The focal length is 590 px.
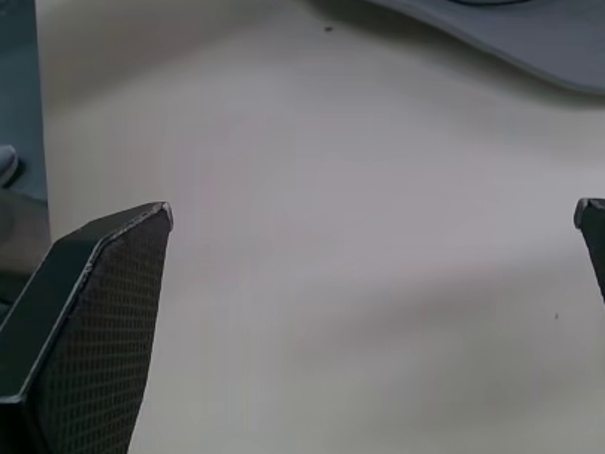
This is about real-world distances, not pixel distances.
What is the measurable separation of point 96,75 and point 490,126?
0.681ft

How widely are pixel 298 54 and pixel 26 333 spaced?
269 mm

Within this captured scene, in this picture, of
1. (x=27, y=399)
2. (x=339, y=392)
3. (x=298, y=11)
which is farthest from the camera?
(x=298, y=11)

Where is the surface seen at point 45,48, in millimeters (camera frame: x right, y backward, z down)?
(-148, -329, -103)

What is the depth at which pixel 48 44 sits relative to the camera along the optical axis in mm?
331

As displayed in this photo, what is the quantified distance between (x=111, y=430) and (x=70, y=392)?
12 mm

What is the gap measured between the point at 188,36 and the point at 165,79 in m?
0.033

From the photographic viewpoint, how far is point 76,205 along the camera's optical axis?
27.6 cm

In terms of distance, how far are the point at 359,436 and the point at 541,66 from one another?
0.595 feet

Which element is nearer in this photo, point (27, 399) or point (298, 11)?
point (27, 399)

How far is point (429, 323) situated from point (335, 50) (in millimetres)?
156

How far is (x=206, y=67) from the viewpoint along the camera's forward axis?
0.309m

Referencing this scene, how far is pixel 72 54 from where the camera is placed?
0.323 m

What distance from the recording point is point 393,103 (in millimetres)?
287

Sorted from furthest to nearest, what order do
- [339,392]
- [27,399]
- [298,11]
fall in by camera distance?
[298,11] → [339,392] → [27,399]

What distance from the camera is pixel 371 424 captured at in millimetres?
213

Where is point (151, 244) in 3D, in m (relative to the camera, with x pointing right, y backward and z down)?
(-0.023, -0.088, 0.003)

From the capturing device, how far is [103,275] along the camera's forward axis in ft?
0.232

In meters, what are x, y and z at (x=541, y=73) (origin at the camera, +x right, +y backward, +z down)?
(0.110, -0.268, -0.071)

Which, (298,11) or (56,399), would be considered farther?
(298,11)

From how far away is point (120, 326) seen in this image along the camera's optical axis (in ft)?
0.248

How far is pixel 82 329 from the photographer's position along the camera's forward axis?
0.216 feet
